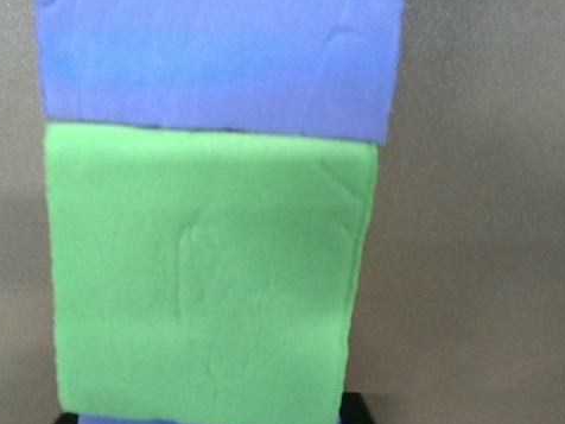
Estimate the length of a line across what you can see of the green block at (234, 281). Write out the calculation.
Actual size ≈ 5.7 cm
Edge pixels: (53, 269), (355, 290)
Size in pixels = √((355 - 53)² + (290 - 269)²) = 303 px
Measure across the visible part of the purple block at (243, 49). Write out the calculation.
Actual size ≈ 6.0 cm
Edge pixels: (39, 49), (398, 49)
Size in pixels = 398 - 39 = 359 px
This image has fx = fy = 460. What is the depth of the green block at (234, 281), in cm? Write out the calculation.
Distance = focal length · actual size / size in pixels = 460 · 5.7 / 303 = 8.7 cm
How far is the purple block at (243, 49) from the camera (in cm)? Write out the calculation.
Distance = focal length · actual size / size in pixels = 460 · 6.0 / 359 = 7.7 cm
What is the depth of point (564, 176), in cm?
12.9
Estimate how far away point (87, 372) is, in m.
0.091
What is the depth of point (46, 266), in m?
0.153
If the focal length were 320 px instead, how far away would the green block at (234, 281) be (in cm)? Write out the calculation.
Distance = focal length · actual size / size in pixels = 320 · 5.7 / 303 = 6.0 cm
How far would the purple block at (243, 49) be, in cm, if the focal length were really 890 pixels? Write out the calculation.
Distance = focal length · actual size / size in pixels = 890 · 6.0 / 359 = 14.9 cm
